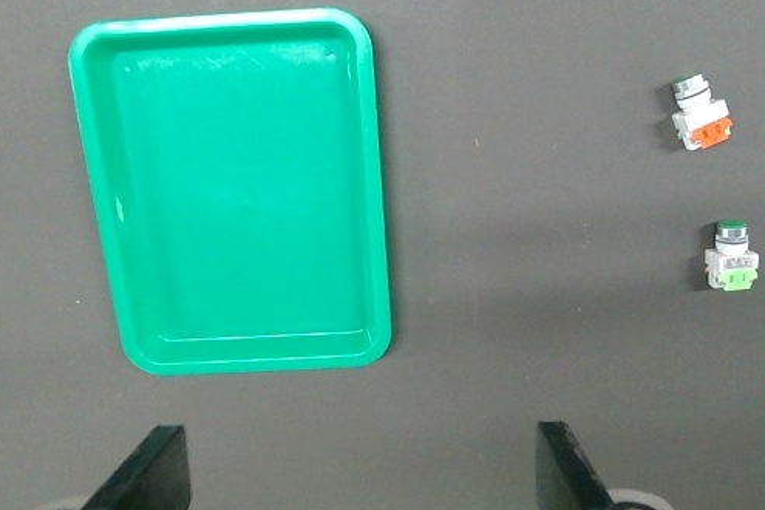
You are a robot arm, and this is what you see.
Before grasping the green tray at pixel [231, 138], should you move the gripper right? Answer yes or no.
no

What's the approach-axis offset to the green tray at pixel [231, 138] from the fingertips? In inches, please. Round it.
16 inches

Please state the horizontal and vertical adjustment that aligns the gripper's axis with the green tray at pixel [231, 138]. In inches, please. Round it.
6 inches left, 5 inches up

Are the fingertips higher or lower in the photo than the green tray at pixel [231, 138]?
lower

